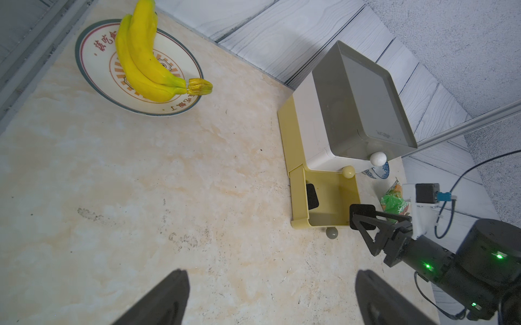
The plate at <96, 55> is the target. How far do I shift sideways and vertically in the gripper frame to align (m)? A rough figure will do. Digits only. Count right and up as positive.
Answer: [-0.29, 0.11]
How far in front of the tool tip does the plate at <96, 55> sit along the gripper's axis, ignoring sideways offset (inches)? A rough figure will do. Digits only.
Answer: 12
